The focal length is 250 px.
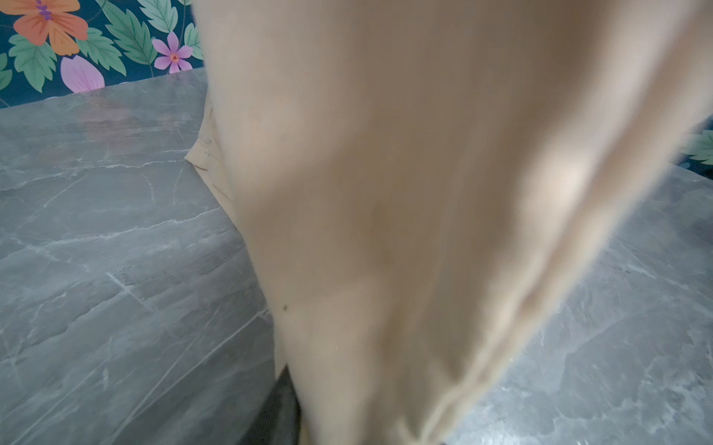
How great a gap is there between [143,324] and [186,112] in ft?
0.856

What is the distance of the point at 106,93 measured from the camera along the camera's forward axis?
326 millimetres

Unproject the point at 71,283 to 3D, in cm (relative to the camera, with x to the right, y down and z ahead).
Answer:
(-18.8, 3.8, 17.2)

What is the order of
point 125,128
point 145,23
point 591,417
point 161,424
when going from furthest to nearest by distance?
point 145,23 → point 125,128 → point 591,417 → point 161,424

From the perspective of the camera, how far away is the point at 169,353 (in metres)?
0.153

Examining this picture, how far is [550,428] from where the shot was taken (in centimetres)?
15.2

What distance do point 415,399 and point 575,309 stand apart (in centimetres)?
20.3

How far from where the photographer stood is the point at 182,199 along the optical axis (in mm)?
229

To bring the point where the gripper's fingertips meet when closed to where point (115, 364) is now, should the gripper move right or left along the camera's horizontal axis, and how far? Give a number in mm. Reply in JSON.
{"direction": "left", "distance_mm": 133}

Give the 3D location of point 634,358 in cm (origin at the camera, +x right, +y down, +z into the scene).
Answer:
(21.9, 9.3, 18.5)

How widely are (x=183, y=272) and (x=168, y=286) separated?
0.013 meters

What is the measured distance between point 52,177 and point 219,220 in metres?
0.164

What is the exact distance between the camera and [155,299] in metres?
0.172

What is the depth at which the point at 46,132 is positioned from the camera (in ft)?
0.873

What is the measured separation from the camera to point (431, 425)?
0.088 metres

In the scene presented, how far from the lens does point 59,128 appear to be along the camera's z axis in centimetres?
27.3

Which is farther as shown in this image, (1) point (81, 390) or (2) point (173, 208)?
(2) point (173, 208)

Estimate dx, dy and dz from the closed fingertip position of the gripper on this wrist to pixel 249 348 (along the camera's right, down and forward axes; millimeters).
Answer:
(-58, 23, 66)

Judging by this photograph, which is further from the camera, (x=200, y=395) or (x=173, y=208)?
(x=173, y=208)

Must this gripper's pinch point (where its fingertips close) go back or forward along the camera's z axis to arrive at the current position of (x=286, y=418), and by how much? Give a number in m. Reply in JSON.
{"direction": "back", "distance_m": 0.031}

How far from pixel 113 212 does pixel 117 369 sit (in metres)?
0.129

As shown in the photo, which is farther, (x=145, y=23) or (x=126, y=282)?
(x=145, y=23)

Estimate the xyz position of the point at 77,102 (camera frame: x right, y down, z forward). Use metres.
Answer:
(-0.327, -0.142, 0.307)

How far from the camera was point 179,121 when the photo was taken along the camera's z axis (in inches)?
12.02

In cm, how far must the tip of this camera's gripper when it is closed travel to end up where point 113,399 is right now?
13.8

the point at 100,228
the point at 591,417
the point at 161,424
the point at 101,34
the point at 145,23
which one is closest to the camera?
the point at 161,424

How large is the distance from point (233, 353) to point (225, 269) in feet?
0.196
